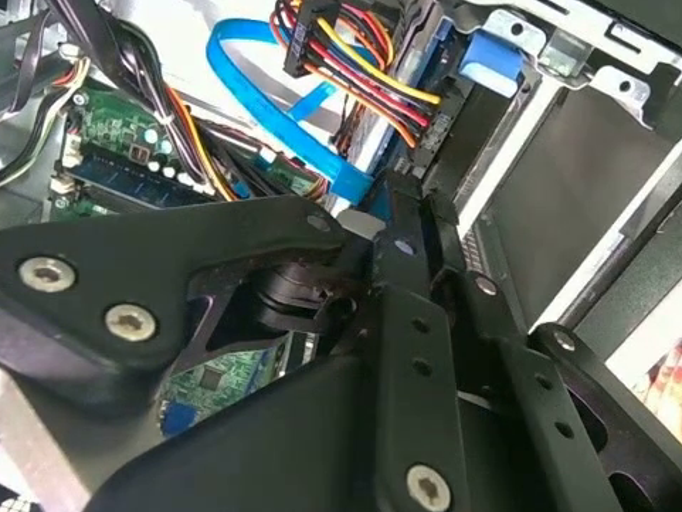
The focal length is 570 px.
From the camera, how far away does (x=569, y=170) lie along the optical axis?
0.253 meters

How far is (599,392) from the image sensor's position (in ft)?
0.347

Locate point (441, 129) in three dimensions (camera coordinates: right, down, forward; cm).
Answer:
(3.0, -3.7, 16.4)

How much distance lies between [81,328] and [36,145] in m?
0.317

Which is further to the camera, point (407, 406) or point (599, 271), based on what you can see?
point (599, 271)

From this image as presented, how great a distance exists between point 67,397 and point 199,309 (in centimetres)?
2.9

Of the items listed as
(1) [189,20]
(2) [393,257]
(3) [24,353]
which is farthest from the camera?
(1) [189,20]

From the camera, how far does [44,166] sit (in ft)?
1.168

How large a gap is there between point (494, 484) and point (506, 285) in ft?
0.674

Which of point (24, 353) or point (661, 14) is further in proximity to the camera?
point (661, 14)

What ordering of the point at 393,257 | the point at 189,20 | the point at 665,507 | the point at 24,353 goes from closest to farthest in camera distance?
the point at 24,353 < the point at 665,507 < the point at 393,257 < the point at 189,20

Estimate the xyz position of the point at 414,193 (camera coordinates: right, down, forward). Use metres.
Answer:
(0.020, -0.017, 0.153)

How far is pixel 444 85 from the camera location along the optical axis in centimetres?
16.4

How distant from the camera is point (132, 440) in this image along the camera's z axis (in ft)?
0.222

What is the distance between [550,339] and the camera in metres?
0.117

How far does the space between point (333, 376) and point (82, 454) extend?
34mm

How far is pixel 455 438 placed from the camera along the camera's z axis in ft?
0.234

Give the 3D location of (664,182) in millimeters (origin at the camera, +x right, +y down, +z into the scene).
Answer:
(96, -22, 161)

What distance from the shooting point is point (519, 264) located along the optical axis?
27.2cm

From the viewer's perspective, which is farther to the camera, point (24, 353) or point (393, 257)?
point (393, 257)

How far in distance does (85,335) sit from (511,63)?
0.135 metres

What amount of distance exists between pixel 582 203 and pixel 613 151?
2.5 centimetres

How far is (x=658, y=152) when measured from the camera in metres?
0.179
